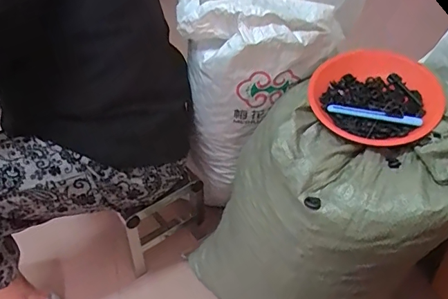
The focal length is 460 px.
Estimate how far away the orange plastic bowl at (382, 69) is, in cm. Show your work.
Opposite edges: (306, 98), (445, 98)
Physical size ≈ 21.4 cm
Size in the image = 445 - 306 = 139 px
Depth = focal length * physical size / size in the image = 460 * 21.4 / 139 = 70.8 cm
